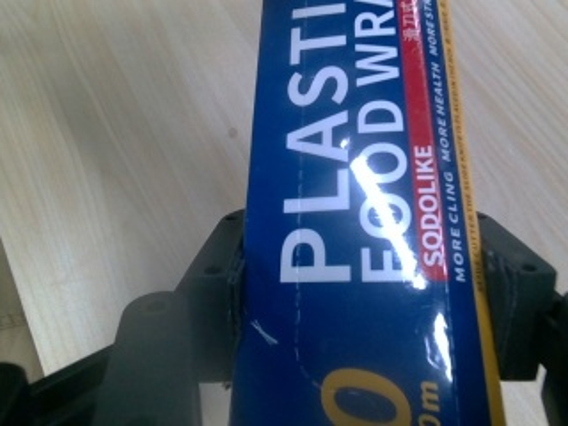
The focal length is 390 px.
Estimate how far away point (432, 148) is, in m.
0.068
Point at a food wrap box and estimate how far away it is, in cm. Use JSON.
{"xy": [366, 348], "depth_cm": 6.0}
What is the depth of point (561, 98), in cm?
21.8
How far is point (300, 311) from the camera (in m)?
0.063
